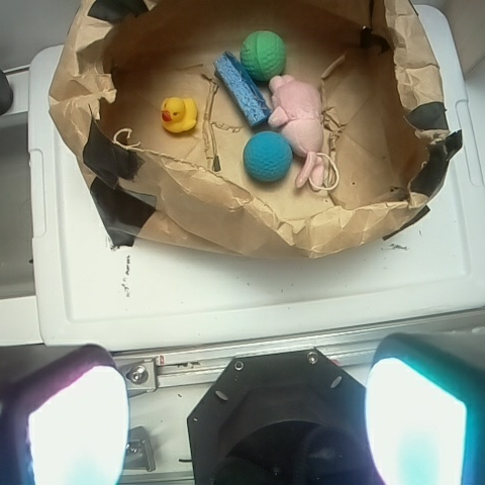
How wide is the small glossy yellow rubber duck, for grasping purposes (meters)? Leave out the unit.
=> 0.028
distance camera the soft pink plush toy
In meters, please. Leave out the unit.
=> 0.243
